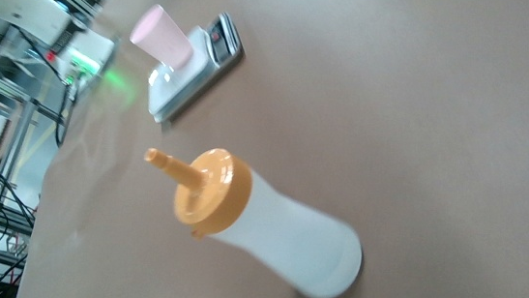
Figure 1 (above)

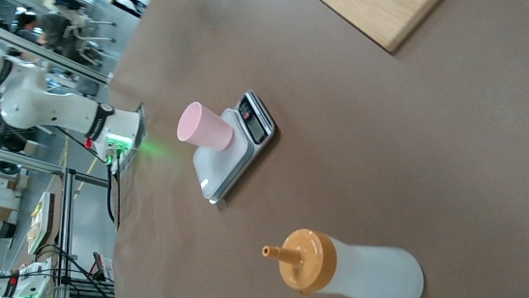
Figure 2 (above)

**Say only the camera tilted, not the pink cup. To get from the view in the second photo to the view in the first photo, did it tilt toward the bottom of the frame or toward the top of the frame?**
Toward the bottom of the frame.

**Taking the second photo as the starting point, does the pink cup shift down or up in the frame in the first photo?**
Up.

